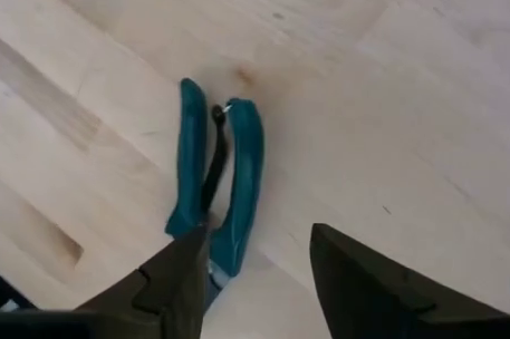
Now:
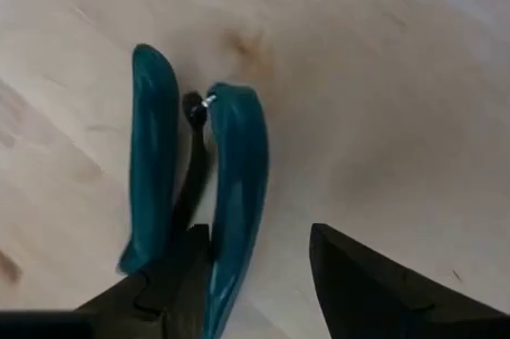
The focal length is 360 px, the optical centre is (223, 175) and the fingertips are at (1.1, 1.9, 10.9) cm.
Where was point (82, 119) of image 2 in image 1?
[139, 129]
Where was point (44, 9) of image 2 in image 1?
[118, 59]
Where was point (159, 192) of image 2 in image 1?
[195, 172]
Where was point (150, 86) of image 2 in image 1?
[190, 104]
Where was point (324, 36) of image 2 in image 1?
[294, 69]
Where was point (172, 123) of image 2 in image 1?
[203, 127]
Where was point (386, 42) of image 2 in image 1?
[331, 72]
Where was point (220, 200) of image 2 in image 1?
[235, 173]
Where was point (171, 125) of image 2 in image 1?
[202, 128]
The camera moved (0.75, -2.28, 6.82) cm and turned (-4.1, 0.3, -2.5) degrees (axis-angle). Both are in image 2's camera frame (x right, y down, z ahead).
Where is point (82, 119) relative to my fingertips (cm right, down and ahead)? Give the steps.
In image 1: (139, 129)
Lens distortion: small
Without the rotation = (139, 129) rotated by (4.1, -0.3, 2.5) degrees = (139, 99)
Shift in x = 139 - 82 = 57 px
Pixels from centre = 139 - 223 = -84 px
Depth = (focal length × move right - pixels from centre × move ahead) / shift = (360 × 0.75 - (-84) × 6.82) / 57 = (270 - (-572.88)) / 57 = 842.88 / 57 = 14.8 cm
Right of the camera = (x - centre x) × depth / focal length = (82 - 223) × 14.8 / 360 = -5.8 cm
Down from the camera = (y - centre y) × depth / focal length = (119 - 175) × 14.8 / 360 = -2.3 cm
From the fingertips = (right, down, depth) - fingertips = (-5.8, -2.3, 14.8) - (1.1, 1.9, 10.9) = (-6.9, -4.2, 3.9) cm
Between the fingers? no
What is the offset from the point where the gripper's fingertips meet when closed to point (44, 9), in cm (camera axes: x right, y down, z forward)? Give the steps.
In image 1: (118, 59)
Lens distortion: small
Without the rotation = (118, 59) rotated by (4.1, -0.3, 2.5) degrees = (119, 25)
Shift in x = 119 - 44 = 75 px
Pixels from centre = 119 - 223 = -104 px
Depth = (focal length × move right - pixels from centre × move ahead) / shift = (360 × 0.75 - (-104) × 6.82) / 75 = (270 - (-709.28)) / 75 = 979.28 / 75 = 13.1 cm
Right of the camera = (x - centre x) × depth / focal length = (44 - 223) × 13.1 / 360 = -6.5 cm
Down from the camera = (y - centre y) × depth / focal length = (9 - 175) × 13.1 / 360 = -6.0 cm
From the fingertips = (right, down, depth) - fingertips = (-6.5, -6.0, 13.1) - (1.1, 1.9, 10.9) = (-7.6, -7.9, 2.2) cm
Between the fingers? no
